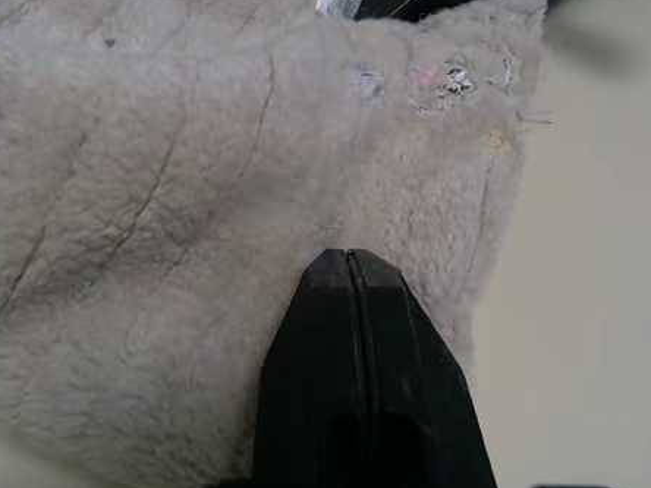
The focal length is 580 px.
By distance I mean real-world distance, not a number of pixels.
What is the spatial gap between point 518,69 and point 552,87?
2.7 cm

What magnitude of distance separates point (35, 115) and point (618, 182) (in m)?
0.15

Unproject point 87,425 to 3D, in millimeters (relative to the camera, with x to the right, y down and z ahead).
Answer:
(-53, 40, 128)

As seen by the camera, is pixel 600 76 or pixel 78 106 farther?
pixel 600 76

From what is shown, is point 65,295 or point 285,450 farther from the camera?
point 65,295

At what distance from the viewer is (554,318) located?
0.14m

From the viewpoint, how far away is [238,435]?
0.431 feet

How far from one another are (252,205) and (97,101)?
0.05 m

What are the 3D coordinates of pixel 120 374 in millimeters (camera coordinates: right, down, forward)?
(-47, 30, 131)

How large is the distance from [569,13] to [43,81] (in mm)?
176

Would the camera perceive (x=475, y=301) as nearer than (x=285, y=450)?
No

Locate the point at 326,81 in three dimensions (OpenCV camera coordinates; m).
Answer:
(0.000, -0.051, 0.180)

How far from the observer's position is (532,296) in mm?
142

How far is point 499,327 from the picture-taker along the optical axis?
5.41 inches

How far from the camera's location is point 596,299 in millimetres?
141

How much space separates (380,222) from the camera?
0.544 ft

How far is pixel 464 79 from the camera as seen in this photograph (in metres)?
0.20

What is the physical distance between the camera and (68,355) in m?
0.13

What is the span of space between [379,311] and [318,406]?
29 mm

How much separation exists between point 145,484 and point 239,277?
51mm

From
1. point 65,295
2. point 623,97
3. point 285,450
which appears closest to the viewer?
point 285,450

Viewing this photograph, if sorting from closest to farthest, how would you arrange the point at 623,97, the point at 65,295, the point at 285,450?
1. the point at 285,450
2. the point at 65,295
3. the point at 623,97

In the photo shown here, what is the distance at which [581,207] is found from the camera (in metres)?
0.16
